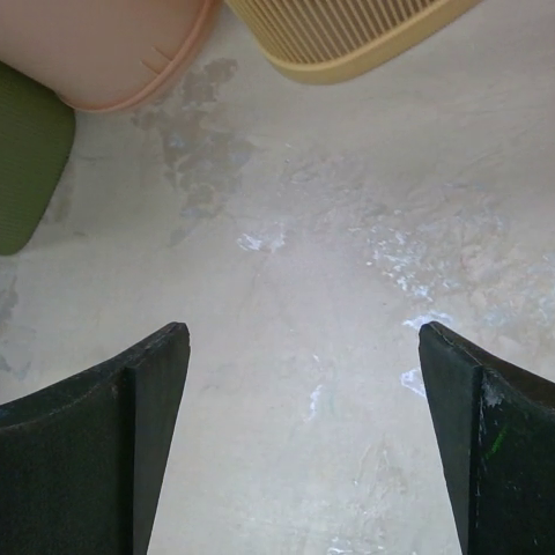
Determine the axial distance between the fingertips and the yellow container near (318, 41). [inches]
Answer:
Around 9.8 inches
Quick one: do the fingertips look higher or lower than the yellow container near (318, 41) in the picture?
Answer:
Lower
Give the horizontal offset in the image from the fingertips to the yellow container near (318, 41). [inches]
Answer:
Right by 0.4 inches
